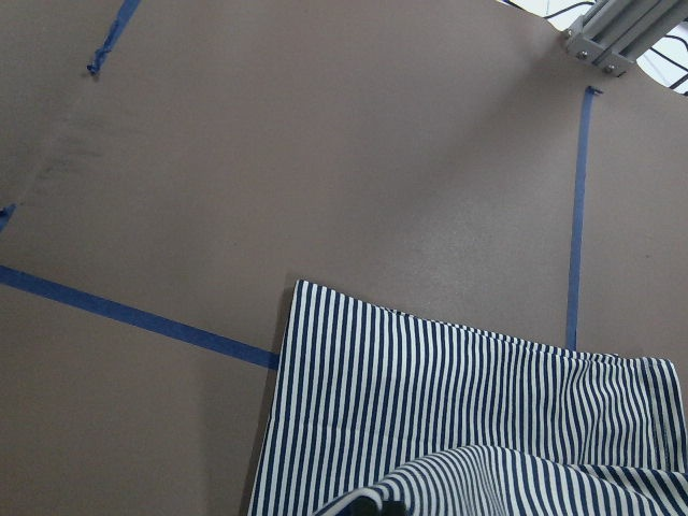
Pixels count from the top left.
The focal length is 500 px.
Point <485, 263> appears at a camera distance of 39.3 cm.
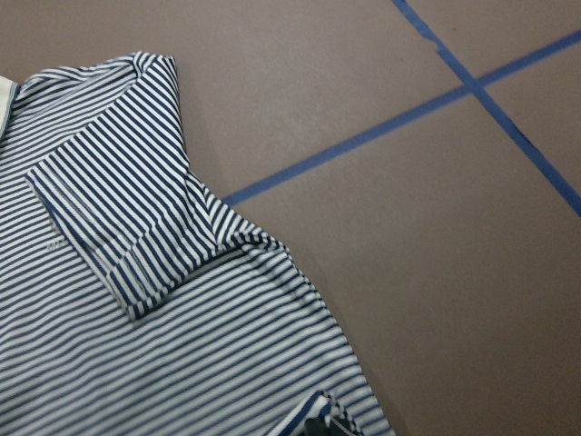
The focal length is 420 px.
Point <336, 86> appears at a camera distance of 34.4 cm.
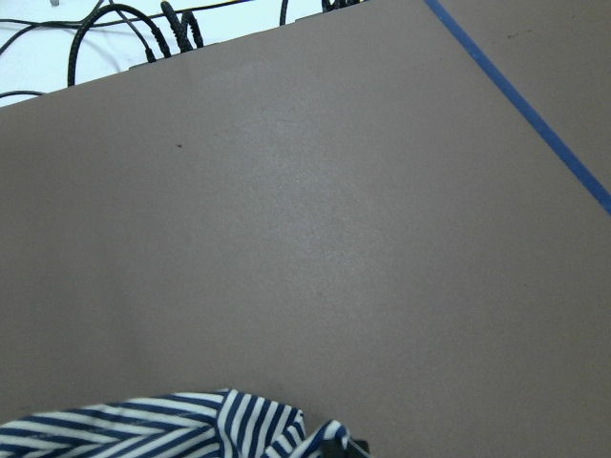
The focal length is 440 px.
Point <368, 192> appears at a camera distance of 25.9 cm.
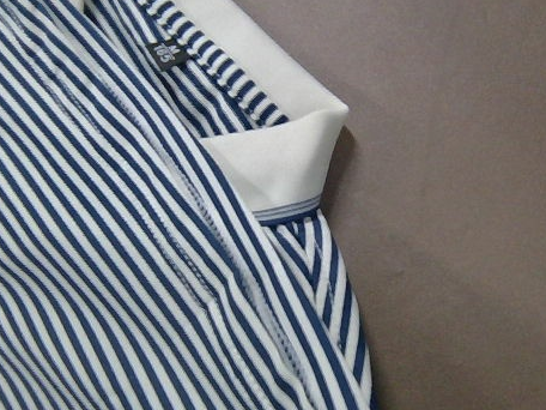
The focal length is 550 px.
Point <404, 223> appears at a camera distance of 21.8 cm.
